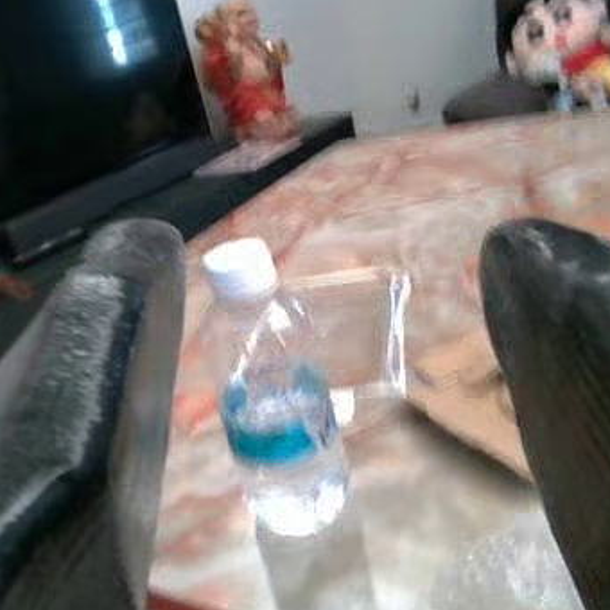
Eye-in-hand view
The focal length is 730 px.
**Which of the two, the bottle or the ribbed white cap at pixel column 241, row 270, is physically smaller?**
the ribbed white cap

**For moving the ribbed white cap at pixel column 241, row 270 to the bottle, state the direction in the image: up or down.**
down

